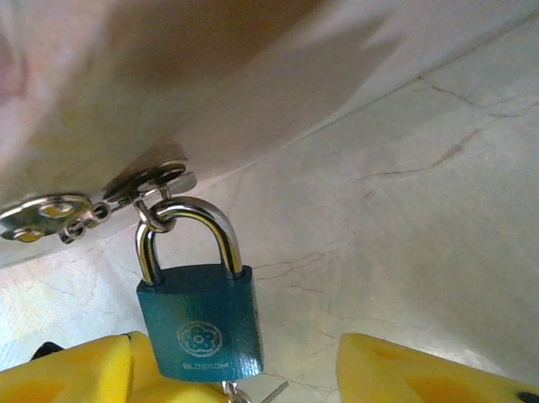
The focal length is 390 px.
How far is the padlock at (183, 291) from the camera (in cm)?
8.5
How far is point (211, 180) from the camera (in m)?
0.137
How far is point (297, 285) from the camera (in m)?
0.126
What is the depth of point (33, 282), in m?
0.297
